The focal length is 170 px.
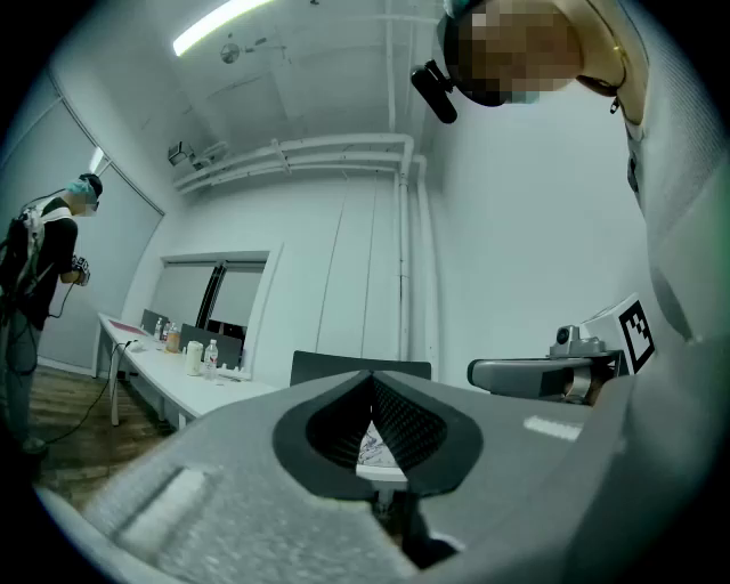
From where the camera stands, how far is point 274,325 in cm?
114.4

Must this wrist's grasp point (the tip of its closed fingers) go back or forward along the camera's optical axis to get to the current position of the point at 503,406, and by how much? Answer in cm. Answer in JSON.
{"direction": "back", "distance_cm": 5.7}

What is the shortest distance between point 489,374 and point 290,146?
6.909 ft

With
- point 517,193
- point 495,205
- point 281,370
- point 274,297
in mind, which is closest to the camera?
point 517,193

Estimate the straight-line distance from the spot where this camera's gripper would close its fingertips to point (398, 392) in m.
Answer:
0.030

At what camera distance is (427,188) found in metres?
1.604

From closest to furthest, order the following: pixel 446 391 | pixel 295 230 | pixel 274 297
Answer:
pixel 446 391 → pixel 274 297 → pixel 295 230

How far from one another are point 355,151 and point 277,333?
1796 millimetres

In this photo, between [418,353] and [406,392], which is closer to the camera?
[406,392]

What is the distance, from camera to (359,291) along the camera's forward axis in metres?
1.210

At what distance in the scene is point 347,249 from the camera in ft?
4.406

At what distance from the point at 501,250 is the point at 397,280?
2.147ft

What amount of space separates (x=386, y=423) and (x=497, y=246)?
42.49 inches

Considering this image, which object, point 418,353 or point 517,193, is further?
point 418,353

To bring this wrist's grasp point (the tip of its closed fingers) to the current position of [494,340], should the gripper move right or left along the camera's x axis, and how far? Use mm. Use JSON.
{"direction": "right", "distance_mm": 670}

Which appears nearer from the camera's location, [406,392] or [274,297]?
[406,392]

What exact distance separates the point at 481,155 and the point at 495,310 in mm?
1084

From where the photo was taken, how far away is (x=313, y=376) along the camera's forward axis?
89.9 centimetres

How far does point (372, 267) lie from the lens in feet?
4.178

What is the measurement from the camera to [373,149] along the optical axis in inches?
63.29

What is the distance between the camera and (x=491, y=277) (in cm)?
87.5

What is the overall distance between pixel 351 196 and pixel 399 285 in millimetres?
1056

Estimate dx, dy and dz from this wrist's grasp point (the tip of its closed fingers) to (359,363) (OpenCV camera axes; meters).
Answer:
(-0.053, 0.370, 0.808)

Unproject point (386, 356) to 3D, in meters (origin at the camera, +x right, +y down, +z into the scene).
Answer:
(0.116, 0.436, 1.045)

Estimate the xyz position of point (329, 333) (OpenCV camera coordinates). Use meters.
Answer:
(-0.260, 0.306, 1.113)

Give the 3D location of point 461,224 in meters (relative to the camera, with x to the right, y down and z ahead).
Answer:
(0.756, -0.519, 1.241)

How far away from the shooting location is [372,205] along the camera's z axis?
1.506 m
